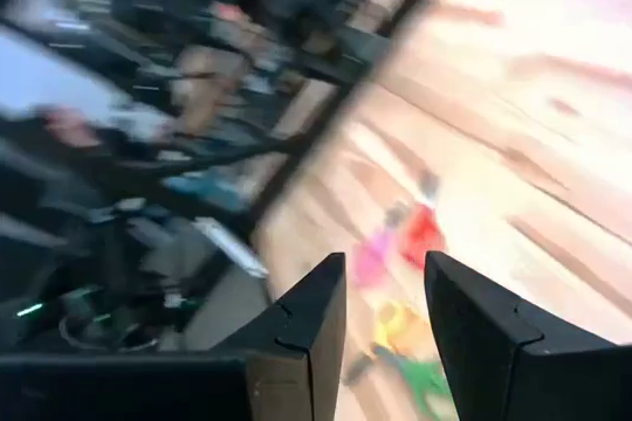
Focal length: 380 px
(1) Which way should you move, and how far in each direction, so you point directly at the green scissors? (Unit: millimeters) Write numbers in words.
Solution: Fifty-three millimetres right and two hundred twenty-six millimetres down.
